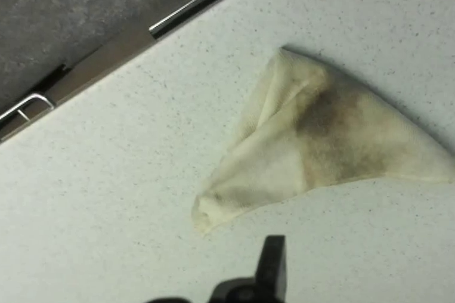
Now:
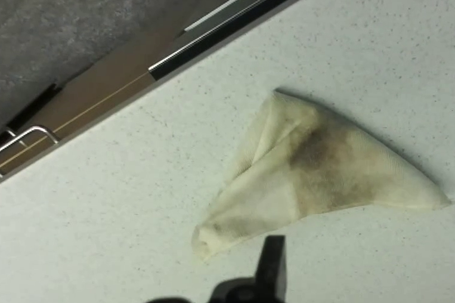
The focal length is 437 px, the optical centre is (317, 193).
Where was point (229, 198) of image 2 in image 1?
[232, 167]
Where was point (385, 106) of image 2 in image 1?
[400, 67]
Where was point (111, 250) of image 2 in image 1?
[110, 223]
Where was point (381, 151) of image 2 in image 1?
[395, 118]
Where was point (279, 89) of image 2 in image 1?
[286, 47]
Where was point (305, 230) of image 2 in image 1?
[312, 205]
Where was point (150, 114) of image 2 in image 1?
[148, 73]
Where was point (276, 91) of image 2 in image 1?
[282, 49]
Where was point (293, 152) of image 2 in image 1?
[300, 116]
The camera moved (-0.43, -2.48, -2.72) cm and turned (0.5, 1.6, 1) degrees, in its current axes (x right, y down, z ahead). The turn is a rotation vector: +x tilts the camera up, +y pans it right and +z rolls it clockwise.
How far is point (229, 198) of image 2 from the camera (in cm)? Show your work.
Match in image 1: (232, 167)
Lens distortion: small
Without the rotation = (232, 167) rotated by (-0.5, -1.6, -1) degrees = (219, 172)
Parallax in y = 172 - 198 = -26 px
Pixels from centre = 172 - 193 = -21 px
Depth = (focal length * move down - pixels from centre * move ahead) / parallax = (437 * (-2.48) - (-21) * (-2.72)) / (-26) = (-1083.76 - 57.12) / (-26) = -1140.88 / (-26) = 43.9 cm
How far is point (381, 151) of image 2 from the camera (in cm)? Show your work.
Match in image 1: (395, 118)
Lens distortion: small
Without the rotation = (395, 118) rotated by (-0.5, -1.6, -1) degrees = (381, 121)
Parallax in y = 121 - 151 = -30 px
Pixels from centre = 121 - 193 = -72 px
Depth = (focal length * move down - pixels from centre * move ahead) / parallax = (437 * (-2.48) - (-72) * (-2.72)) / (-30) = (-1083.76 - 195.84) / (-30) = -1279.6 / (-30) = 42.7 cm
